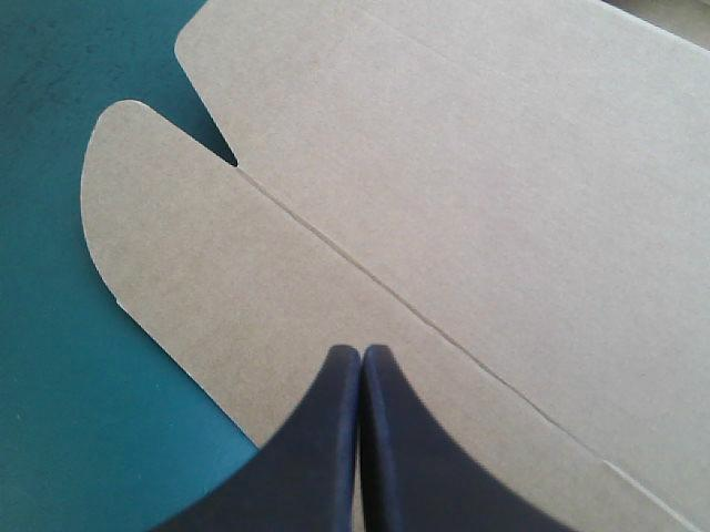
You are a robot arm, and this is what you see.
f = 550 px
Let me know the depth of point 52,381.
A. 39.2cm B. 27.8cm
B. 27.8cm
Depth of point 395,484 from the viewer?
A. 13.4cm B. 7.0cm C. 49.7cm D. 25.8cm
B. 7.0cm
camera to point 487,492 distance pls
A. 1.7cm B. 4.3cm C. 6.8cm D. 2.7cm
C. 6.8cm
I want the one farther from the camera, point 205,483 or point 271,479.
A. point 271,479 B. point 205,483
B. point 205,483
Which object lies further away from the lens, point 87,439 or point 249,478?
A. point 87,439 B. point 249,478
A. point 87,439
